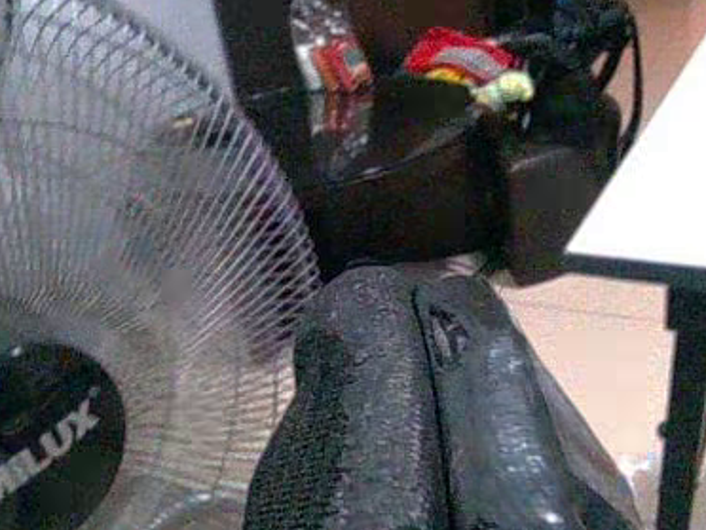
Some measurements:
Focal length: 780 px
Query: Determine whether the spot at pixel [274, 496] is positioned farther from the camera than the spot at pixel [222, 323].
(a) No
(b) Yes
Result: a
Query: The spot at pixel [177, 219] closer than 150mm to the lens?
(a) Yes
(b) No
Result: b
Query: Could you check which is nearer to the camera, the spot at pixel [190, 473] or the spot at pixel [386, 447]?
(a) the spot at pixel [386, 447]
(b) the spot at pixel [190, 473]
Result: a
Query: Which one is closer to the lens, the spot at pixel [173, 424] or the spot at pixel [619, 187], in this image?
(a) the spot at pixel [173, 424]
(b) the spot at pixel [619, 187]
Result: a
